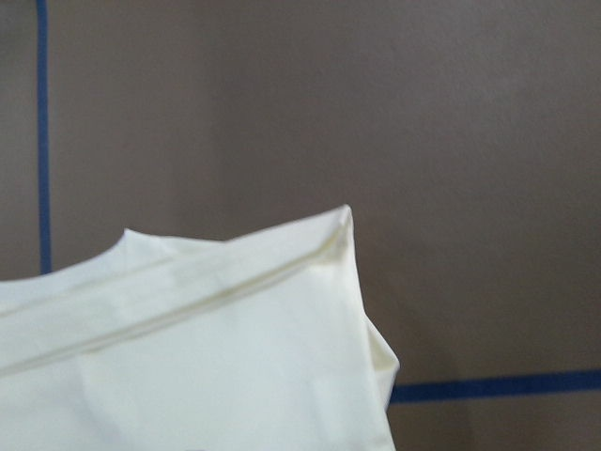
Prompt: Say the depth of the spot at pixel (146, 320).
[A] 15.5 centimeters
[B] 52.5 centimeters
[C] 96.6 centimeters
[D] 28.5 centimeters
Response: D

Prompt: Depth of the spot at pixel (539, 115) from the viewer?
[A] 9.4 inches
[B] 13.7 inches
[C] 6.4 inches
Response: A

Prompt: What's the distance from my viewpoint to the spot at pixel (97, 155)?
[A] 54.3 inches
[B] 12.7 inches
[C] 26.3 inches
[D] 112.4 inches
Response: B

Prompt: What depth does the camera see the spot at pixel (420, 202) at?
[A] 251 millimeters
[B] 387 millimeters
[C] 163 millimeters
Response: A

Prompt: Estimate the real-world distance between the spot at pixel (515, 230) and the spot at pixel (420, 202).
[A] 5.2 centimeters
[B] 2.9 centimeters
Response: A

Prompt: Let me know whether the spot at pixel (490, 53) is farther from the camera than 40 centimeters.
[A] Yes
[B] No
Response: B

